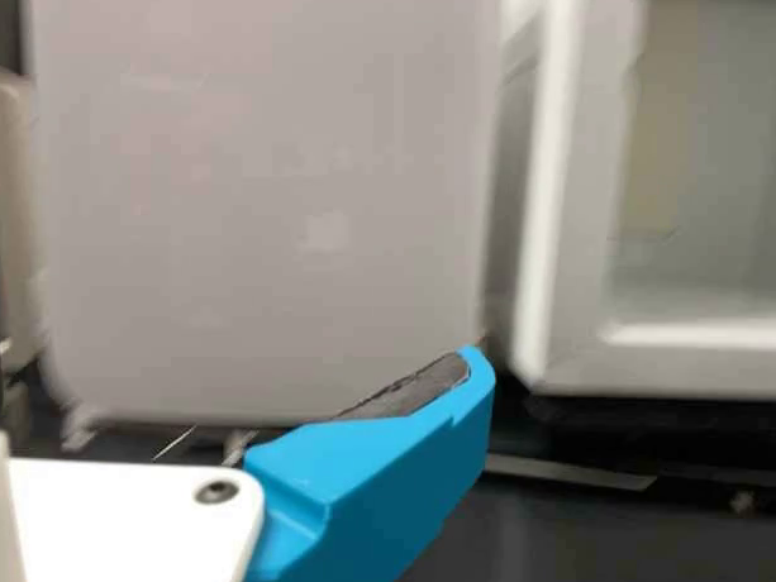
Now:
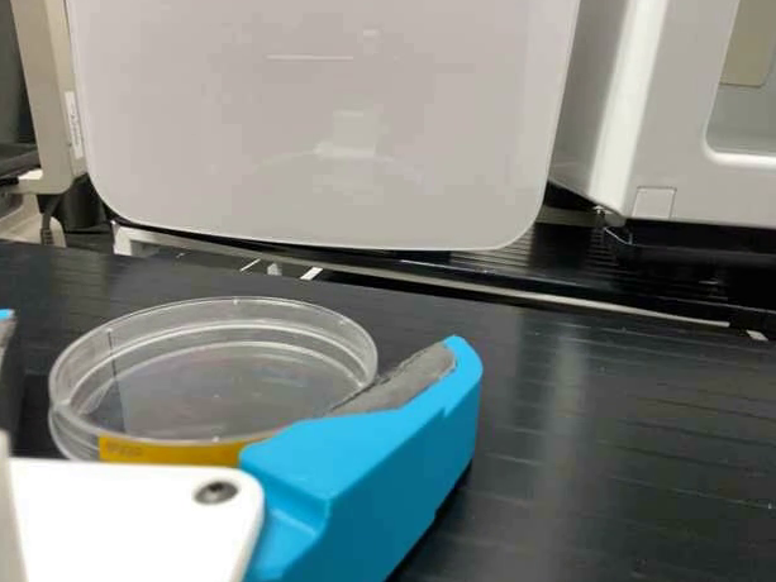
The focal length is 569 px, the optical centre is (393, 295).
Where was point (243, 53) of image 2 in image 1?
[193, 260]
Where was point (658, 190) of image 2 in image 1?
[564, 368]
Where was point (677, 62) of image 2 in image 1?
[564, 263]
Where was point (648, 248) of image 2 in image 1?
[562, 420]
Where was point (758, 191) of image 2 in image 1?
[650, 366]
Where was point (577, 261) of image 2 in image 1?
[509, 423]
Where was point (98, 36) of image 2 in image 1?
[60, 248]
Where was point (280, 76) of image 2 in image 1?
[226, 278]
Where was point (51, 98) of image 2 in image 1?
[14, 284]
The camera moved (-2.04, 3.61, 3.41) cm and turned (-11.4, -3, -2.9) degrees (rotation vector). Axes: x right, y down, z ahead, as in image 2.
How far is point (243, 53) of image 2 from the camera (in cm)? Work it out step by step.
Match in image 1: (193, 260)
Lens distortion: small
With the camera's turn undone = (193, 260) rotated by (11.4, 3, 2.9) degrees = (225, 135)
Disparity in y = 135 - 53 = 82 px
Pixels from centre = 135 - 295 = -160 px
Depth = (focal length * move down - pixels from centre * move ahead) / disparity = (569 * 3.61 - (-160) * 3.41) / 82 = (2054.09 - (-545.6)) / 82 = 2599.69 / 82 = 31.7 cm
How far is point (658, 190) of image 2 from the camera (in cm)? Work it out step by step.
Match in image 1: (564, 368)
Lens distortion: small
With the camera's turn undone = (564, 368) rotated by (11.4, 3, 2.9) degrees = (595, 264)
Disparity in y = 264 - 190 = 74 px
Pixels from centre = 264 - 295 = -31 px
Depth = (focal length * move down - pixels from centre * move ahead) / disparity = (569 * 3.61 - (-31) * 3.41) / 74 = (2054.09 - (-105.71)) / 74 = 2159.8 / 74 = 29.2 cm
